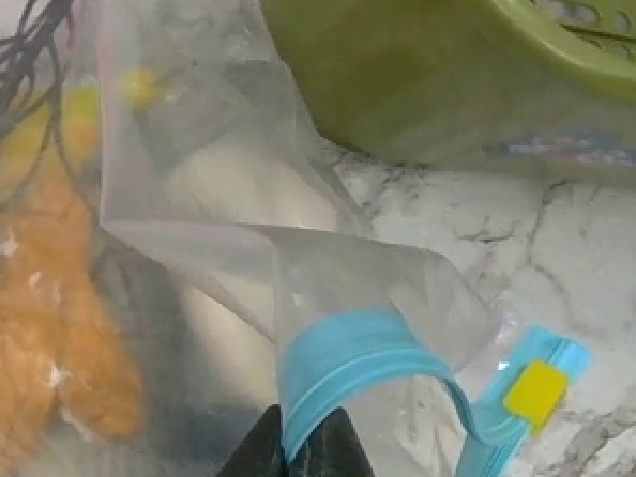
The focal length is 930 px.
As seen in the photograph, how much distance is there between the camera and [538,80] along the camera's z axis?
0.251 meters

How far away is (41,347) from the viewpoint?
0.881 ft

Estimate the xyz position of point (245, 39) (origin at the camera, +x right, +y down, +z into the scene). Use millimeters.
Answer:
(-28, -76, 367)

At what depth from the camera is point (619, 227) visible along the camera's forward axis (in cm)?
43.9

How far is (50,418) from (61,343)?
22mm

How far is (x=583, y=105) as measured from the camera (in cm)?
26.3

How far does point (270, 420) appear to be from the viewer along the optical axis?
5.20 inches

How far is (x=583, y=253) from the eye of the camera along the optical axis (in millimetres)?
429

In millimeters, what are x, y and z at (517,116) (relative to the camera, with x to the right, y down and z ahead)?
(62, -37, 290)

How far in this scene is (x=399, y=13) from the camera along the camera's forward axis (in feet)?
0.908

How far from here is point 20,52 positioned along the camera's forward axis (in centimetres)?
31.3

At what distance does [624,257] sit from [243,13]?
21.0 centimetres

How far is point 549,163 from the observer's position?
14.40 inches

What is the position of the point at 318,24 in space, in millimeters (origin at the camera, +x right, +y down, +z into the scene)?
(0, -74, 328)
